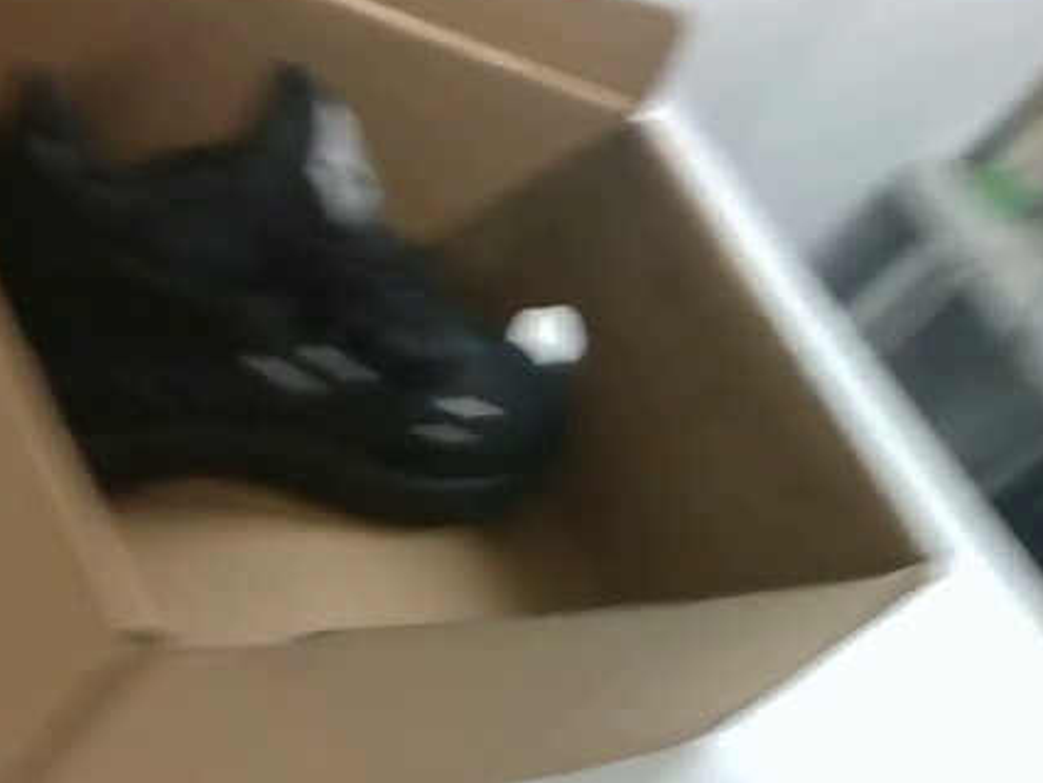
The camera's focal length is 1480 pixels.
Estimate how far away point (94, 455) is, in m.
0.400
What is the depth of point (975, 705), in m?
0.764
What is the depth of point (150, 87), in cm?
42.2
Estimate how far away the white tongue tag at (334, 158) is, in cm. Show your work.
Actual size ≈ 3.7 cm
Edges: (316, 104), (358, 225)
Apparent size = √((358 − 316)² + (225 − 104)²) = 128 px
Distance = focal length × actual size ÷ apparent size = 1480 × 3.7 ÷ 128 = 42.8 cm
